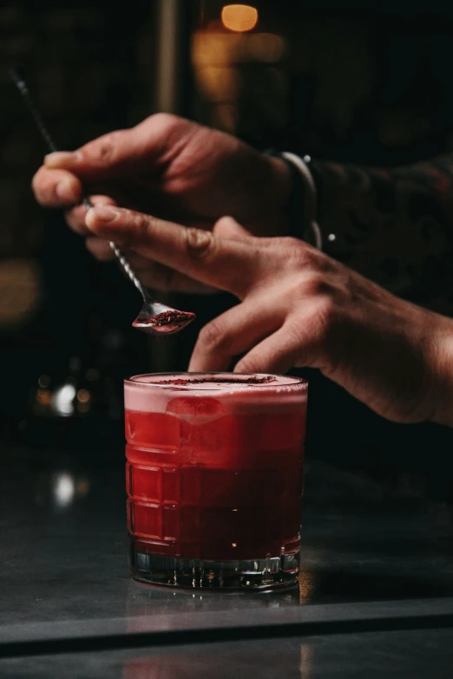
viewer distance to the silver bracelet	1.014 m
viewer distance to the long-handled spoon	0.748 m
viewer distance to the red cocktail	0.652 m
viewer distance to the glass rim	0.686 m
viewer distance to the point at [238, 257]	0.755 m
